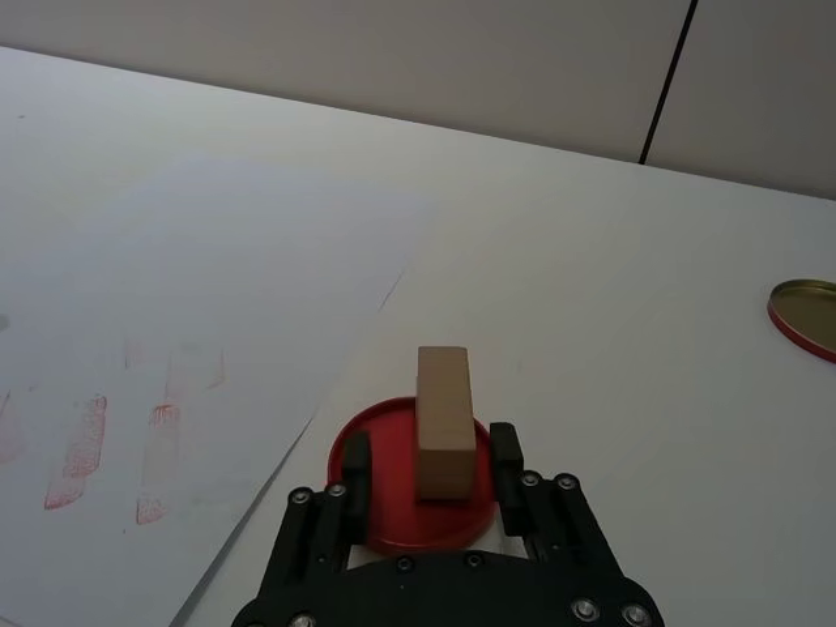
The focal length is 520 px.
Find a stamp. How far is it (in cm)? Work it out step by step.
Pixel: (444, 421)
Edges: (446, 346), (446, 499)
Apparent size = 499 - 346 = 153 px
True size ~ 5.3 cm
Depth = focal length * true size / apparent size = 520 * 5.3 / 153 = 18.0 cm
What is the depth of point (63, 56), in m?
0.551
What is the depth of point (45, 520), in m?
0.180
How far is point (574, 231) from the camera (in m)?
0.335
